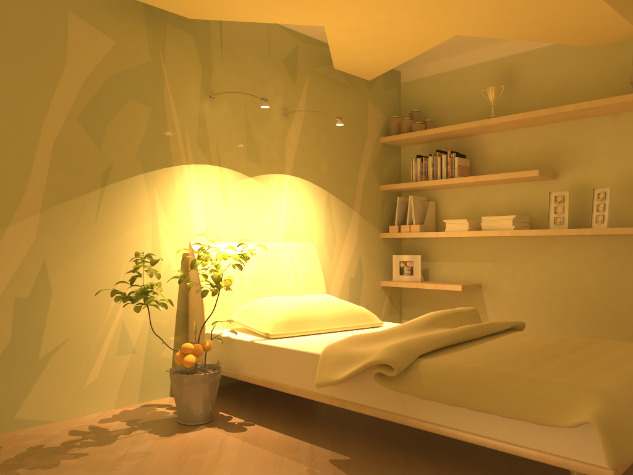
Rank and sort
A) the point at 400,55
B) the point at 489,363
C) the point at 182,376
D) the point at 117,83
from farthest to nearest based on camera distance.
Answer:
the point at 400,55 > the point at 117,83 > the point at 182,376 > the point at 489,363

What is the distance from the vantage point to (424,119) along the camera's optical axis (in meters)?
4.65

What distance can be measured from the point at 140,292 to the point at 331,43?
1995 millimetres

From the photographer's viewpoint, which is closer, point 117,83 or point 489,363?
point 489,363

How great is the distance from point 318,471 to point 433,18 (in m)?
2.45

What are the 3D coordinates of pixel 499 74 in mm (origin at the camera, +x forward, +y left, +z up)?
(4184, -1394, 1243)

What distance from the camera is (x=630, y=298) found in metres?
3.54

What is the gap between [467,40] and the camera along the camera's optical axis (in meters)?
4.09

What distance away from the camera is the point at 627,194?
356 cm

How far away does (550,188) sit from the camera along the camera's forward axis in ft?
12.8

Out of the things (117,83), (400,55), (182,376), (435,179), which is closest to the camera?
(182,376)

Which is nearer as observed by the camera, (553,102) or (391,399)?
(391,399)

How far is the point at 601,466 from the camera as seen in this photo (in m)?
1.63

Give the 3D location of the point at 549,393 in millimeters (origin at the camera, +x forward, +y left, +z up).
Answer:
(1712, -729, -487)

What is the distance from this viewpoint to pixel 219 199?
342cm

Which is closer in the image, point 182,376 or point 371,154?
point 182,376

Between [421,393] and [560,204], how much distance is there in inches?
89.5

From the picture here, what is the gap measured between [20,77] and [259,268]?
166 centimetres

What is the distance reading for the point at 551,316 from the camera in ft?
12.8

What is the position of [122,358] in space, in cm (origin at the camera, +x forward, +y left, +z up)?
(295, 105, -65)

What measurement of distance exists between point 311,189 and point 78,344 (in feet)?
6.29

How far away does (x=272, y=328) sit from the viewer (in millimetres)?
2847

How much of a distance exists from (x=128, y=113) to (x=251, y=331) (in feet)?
4.52
